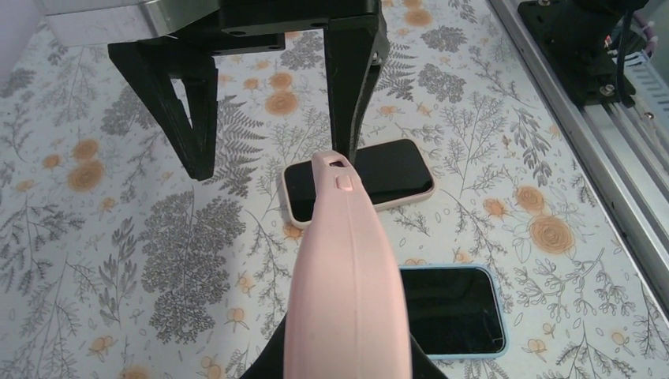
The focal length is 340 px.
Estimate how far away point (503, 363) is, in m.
0.273
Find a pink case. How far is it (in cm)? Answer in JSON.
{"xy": [347, 320], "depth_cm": 6.7}
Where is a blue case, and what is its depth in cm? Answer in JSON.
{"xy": [449, 357], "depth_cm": 5.8}
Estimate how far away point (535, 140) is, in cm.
38.4
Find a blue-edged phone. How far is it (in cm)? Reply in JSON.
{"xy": [456, 320], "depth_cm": 28.1}
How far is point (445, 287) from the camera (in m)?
0.295
